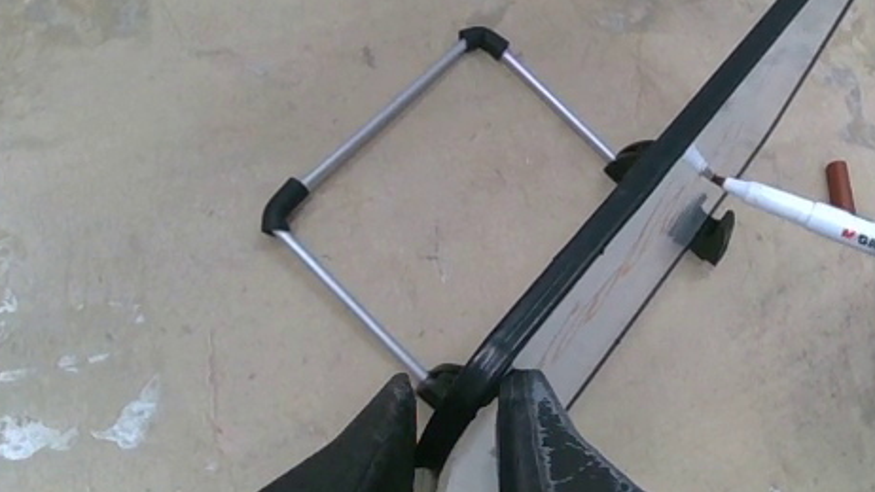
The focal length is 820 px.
The white marker at pixel x=822, y=218 on the left side of the tool? (yes/no)
No.
